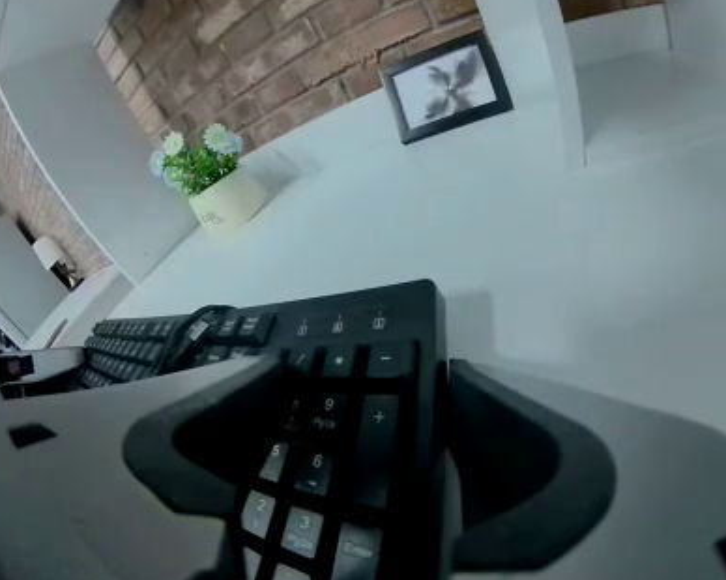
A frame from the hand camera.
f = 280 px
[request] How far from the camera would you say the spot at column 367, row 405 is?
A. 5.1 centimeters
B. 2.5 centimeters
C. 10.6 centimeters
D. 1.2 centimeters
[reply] C. 10.6 centimeters
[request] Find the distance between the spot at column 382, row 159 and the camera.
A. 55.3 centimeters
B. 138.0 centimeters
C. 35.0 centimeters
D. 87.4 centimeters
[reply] C. 35.0 centimeters
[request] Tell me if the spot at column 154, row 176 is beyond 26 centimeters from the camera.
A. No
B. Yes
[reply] B. Yes
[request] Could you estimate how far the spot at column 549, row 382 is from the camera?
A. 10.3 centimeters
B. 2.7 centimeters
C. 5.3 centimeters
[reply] A. 10.3 centimeters
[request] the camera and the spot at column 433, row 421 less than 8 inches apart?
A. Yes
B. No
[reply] A. Yes
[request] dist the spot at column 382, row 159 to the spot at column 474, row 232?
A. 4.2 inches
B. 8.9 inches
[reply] B. 8.9 inches
